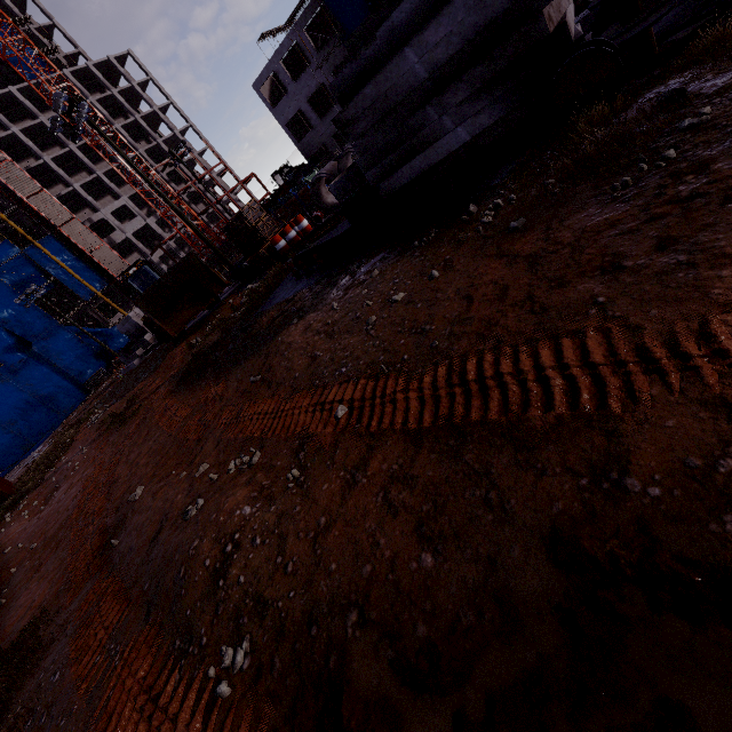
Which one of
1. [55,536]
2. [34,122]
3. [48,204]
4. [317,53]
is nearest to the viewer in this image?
[55,536]

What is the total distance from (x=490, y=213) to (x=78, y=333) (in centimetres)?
5493

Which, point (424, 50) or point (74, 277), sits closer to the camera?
point (424, 50)

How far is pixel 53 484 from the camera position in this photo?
46.2ft

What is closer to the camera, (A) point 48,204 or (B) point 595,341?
(B) point 595,341

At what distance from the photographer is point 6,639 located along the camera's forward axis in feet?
18.8

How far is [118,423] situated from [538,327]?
14.2m

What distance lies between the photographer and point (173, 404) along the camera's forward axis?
9.71 metres

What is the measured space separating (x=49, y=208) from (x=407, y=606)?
2408 inches

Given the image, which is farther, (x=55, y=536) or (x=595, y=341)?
(x=55, y=536)

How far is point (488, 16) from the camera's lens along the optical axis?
550cm

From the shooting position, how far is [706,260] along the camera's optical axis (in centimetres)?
239

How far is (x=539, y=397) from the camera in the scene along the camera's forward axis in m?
2.38

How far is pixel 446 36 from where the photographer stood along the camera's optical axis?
586 cm

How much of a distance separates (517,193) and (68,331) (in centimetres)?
5535

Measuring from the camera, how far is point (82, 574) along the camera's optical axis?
5.49m

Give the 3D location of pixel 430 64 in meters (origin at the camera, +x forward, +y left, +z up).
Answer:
(6.21, -1.10, 5.11)

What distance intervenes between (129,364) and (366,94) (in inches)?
1139

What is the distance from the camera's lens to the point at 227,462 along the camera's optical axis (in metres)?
4.83

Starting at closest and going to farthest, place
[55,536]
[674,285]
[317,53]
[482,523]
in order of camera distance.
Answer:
1. [482,523]
2. [674,285]
3. [55,536]
4. [317,53]

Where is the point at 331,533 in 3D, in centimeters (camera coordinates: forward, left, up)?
(280, 27, -128)

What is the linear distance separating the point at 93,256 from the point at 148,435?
53.4 m

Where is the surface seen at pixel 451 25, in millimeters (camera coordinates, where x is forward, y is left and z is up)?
(5750, -1339, 5346)
